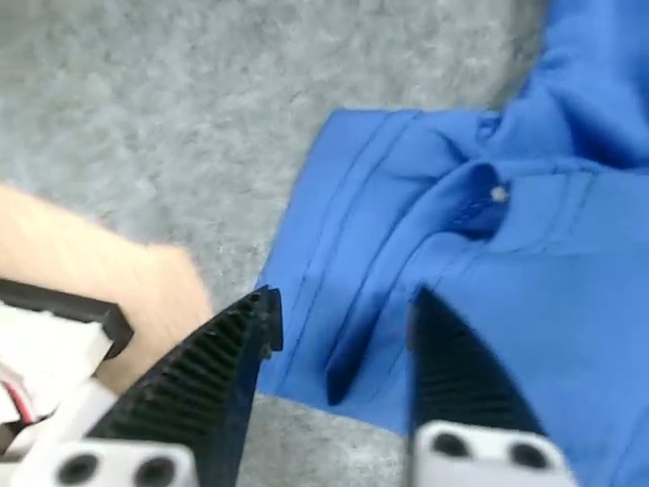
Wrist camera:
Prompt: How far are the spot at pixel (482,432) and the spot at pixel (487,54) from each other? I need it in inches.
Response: 3.4

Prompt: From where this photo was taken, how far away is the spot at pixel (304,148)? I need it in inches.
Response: 5.0

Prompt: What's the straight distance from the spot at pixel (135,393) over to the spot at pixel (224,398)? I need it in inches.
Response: 0.7

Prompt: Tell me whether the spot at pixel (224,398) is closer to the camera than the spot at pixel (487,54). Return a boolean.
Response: true

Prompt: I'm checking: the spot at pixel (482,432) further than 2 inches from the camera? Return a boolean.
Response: true

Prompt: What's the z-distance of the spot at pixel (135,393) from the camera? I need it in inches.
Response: 3.5

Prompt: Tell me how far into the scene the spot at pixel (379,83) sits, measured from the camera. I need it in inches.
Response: 4.7

